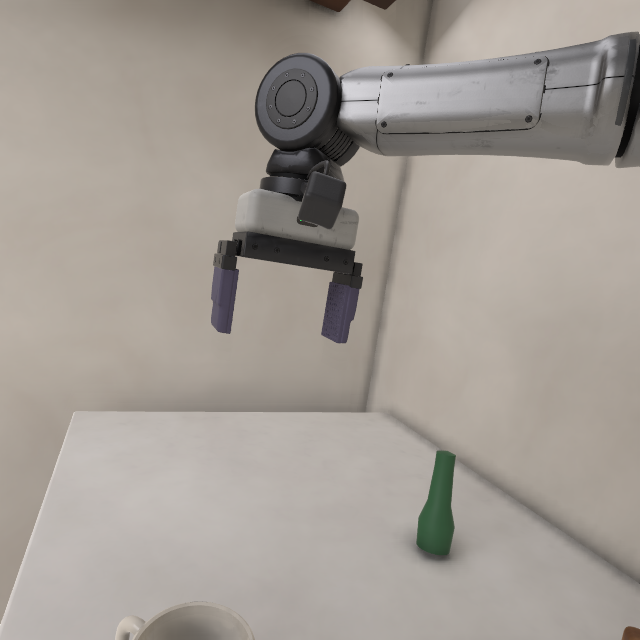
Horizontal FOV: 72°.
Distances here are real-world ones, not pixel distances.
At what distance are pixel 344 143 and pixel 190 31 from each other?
2.931ft

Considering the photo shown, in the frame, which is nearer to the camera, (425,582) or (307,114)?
(307,114)

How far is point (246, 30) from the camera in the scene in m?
1.060

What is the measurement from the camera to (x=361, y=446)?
986 millimetres

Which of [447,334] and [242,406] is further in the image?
[242,406]

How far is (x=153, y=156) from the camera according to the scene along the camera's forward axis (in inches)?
40.43

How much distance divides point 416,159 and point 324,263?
100.0cm

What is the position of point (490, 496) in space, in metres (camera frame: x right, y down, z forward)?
(0.323, 0.335, 0.836)

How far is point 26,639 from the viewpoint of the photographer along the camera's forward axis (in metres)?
0.409

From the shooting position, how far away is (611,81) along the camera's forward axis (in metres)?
0.249

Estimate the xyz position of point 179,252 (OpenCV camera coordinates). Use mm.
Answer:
(-345, -166, 1084)

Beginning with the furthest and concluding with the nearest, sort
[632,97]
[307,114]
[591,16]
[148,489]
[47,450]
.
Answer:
[47,450]
[591,16]
[148,489]
[307,114]
[632,97]

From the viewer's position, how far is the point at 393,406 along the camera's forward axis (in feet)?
4.052

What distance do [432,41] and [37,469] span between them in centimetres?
150.0

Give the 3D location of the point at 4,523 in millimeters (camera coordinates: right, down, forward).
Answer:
(-739, 476, 1032)

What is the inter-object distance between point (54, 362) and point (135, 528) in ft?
1.940

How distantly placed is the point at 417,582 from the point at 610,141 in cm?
53.9

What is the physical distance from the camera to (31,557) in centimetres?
51.1

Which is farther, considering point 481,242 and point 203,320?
point 203,320

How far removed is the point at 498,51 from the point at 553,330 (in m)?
0.647

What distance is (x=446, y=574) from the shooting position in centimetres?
59.0

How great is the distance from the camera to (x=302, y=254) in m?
0.356

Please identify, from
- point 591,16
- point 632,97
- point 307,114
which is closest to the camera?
point 632,97
